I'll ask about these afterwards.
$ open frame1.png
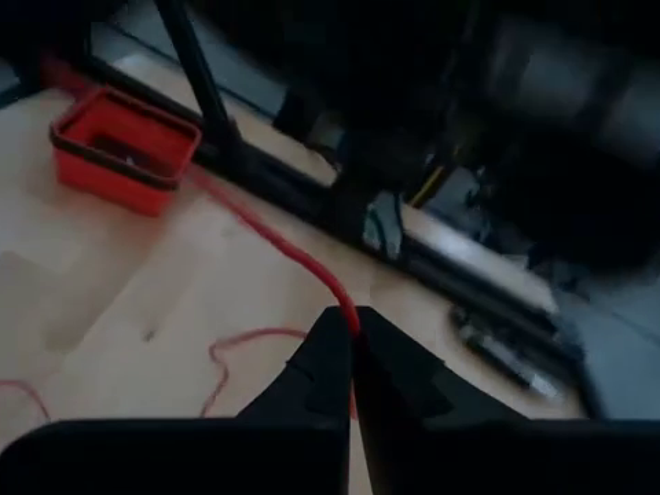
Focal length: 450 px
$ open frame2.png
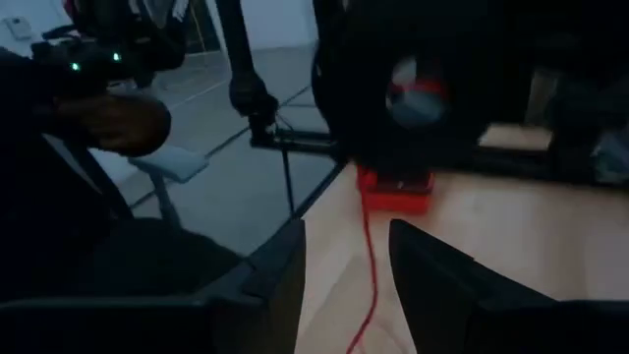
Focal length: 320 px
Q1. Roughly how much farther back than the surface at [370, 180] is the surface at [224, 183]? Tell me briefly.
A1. The surface at [224, 183] sits 65.5 in further back.

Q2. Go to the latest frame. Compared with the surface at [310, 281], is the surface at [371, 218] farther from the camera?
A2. yes

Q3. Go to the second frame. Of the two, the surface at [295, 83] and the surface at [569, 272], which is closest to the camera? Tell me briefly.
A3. The surface at [569, 272] is nearer.

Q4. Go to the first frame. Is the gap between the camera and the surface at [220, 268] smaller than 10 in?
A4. no

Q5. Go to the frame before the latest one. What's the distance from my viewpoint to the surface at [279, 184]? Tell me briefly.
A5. I'd estimate 20.8 in.

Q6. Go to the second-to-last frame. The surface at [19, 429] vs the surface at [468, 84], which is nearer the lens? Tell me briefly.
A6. Should be the surface at [468, 84].

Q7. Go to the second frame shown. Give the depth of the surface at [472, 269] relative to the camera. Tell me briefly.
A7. I'd say 2.7 in.

